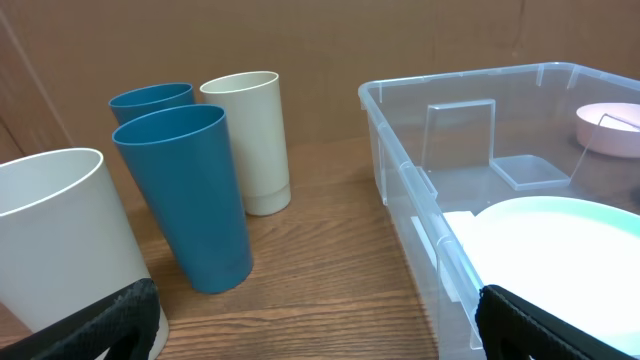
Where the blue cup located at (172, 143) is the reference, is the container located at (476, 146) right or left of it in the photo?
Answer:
right
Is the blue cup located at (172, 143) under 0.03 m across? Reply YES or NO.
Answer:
NO
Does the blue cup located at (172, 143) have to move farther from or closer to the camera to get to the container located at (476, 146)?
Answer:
farther
